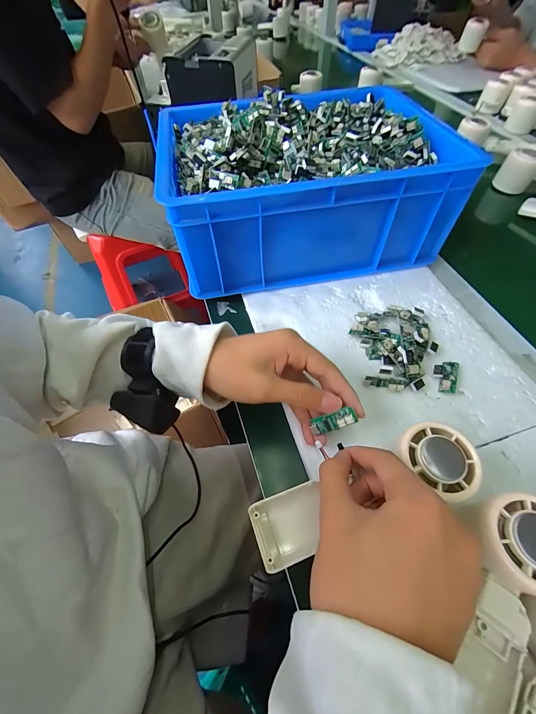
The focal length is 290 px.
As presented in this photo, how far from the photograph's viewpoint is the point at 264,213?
29.3 centimetres

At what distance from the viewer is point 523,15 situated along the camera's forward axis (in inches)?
35.30

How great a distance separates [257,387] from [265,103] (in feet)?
1.212

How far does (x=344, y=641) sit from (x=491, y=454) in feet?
0.731

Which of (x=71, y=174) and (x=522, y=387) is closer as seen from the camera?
(x=522, y=387)

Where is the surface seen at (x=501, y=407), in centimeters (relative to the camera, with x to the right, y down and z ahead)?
(22.4, 4.9, 28.2)

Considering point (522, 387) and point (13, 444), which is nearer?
point (13, 444)

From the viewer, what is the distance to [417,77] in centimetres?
82.4

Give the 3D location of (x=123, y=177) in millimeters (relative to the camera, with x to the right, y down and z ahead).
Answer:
(-395, -493, 807)

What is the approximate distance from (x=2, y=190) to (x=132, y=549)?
4.177 ft

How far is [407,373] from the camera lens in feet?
0.961

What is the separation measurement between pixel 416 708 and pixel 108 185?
3.326 ft

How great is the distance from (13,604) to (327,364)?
270 millimetres

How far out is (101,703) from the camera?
0.668 ft

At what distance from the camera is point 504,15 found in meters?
0.807

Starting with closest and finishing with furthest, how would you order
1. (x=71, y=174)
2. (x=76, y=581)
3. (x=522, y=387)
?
1. (x=76, y=581)
2. (x=522, y=387)
3. (x=71, y=174)

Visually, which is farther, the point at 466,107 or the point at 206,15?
the point at 206,15

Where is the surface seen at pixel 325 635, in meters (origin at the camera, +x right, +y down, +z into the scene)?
(0.025, 0.121, 0.128)

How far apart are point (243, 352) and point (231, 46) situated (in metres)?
0.551

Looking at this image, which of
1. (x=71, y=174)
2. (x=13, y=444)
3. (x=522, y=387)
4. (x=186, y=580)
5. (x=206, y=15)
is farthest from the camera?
(x=206, y=15)

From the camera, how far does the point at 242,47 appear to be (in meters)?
0.494

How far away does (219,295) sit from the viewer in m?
0.368

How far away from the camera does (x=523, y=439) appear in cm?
26.8
